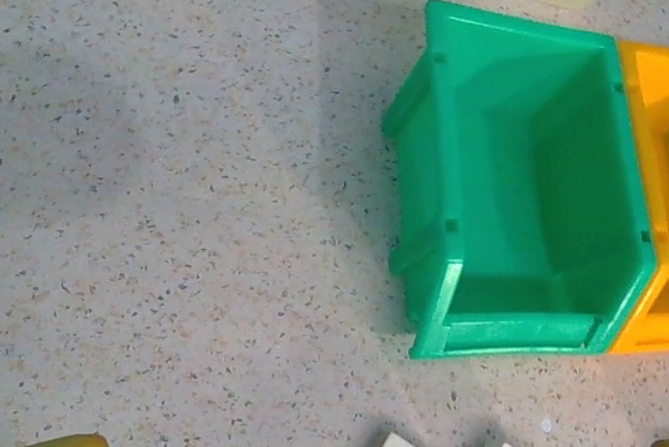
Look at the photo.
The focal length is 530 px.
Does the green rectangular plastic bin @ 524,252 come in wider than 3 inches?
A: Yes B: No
A: Yes
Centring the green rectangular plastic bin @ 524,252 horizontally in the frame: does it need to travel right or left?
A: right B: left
B: left
